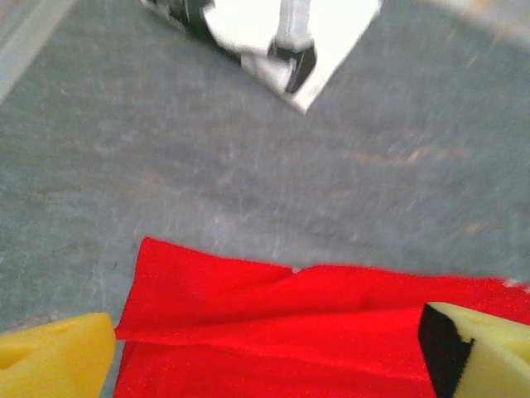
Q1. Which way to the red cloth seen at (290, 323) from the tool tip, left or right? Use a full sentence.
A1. The red cloth seen at (290, 323) is positioned to the gripper's right.

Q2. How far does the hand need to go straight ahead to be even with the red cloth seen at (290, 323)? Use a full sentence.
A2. The forward offset of the red cloth seen at (290, 323) from the gripper's fingertips along the gripper's pointing direction is 5.9 in.

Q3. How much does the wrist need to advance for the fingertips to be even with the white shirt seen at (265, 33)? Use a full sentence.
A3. The gripper's remaining advance to be level with the white shirt seen at (265, 33) is 14.1 in.

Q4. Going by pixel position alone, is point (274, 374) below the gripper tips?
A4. Yes.

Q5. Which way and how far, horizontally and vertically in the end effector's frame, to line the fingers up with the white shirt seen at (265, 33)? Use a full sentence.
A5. The in-plane displacement from the gripper axis to the white shirt seen at (265, 33) amounts to 0.1 in to the left and 3.2 in up.

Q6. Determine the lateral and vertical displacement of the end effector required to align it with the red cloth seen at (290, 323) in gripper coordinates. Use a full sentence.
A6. The alignment correction needed for the red cloth seen at (290, 323) in gripper coordinates is 0.9 in to the right and 6.3 in down.

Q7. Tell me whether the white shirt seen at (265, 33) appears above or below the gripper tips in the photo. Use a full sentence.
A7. The white shirt seen at (265, 33) appears above the gripper tips in the photo.

